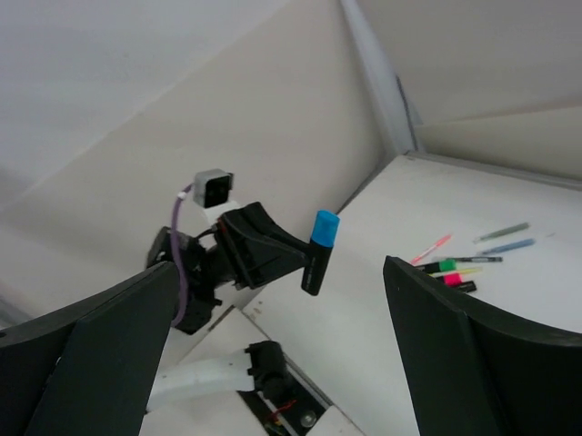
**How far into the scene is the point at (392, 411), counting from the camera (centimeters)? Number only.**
64.3

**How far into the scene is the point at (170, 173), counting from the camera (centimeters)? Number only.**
80.2

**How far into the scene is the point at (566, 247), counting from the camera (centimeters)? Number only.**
71.6

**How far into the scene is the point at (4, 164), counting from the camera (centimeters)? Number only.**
61.5

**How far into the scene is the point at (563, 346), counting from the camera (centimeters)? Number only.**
5.6

